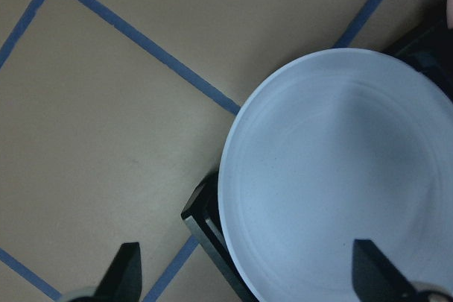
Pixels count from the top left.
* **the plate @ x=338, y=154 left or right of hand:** right
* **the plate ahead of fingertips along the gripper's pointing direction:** 11.9 centimeters
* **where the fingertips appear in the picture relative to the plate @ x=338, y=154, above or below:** below
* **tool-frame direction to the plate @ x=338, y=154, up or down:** up
